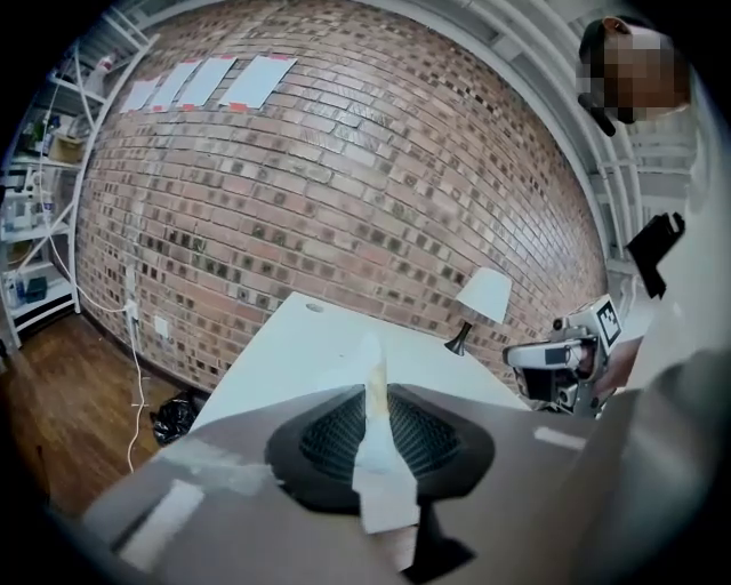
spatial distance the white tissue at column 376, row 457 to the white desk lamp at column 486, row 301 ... 60.2 cm
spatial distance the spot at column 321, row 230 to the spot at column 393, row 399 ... 57.0 cm
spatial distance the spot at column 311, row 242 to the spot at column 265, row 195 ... 23.1 cm
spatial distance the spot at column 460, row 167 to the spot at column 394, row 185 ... 31.8 cm
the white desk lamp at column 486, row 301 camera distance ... 56.3 cm
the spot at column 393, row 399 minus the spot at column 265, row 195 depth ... -37.6 cm
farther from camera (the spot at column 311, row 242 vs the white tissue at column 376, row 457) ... The spot at column 311, row 242
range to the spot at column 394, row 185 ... 55.0 cm
